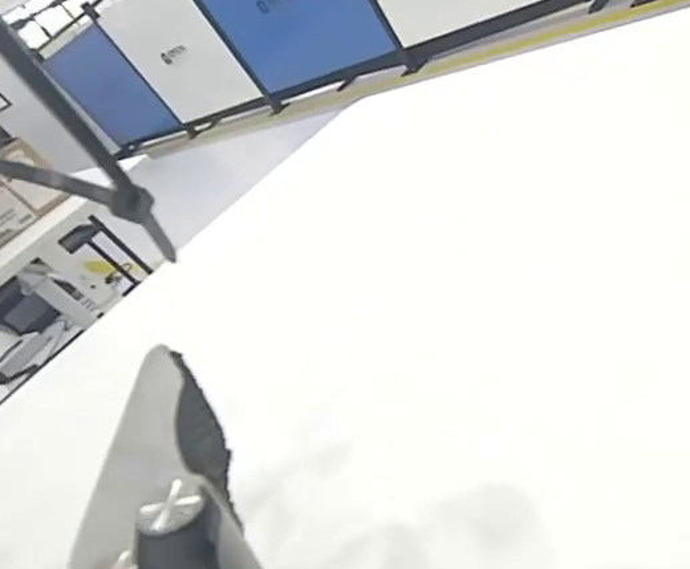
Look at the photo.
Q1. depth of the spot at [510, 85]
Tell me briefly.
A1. Somewhere near 19.9 inches.

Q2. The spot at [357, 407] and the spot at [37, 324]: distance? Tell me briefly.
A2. About 96.2 inches.

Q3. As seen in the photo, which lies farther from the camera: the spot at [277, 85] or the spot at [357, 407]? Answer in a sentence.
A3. It would be the spot at [277, 85].

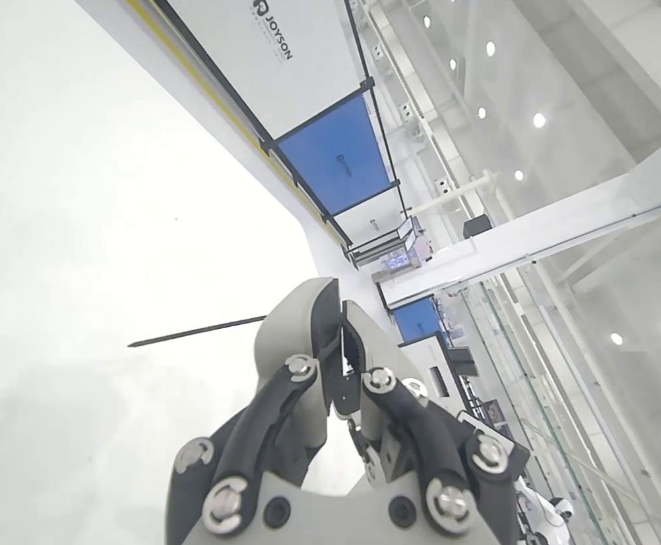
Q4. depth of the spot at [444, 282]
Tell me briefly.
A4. Somewhere near 162.9 inches.

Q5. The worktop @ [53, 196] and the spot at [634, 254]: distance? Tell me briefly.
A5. About 181.8 inches.

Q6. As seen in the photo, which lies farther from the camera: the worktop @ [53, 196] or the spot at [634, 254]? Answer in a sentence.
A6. It would be the spot at [634, 254].

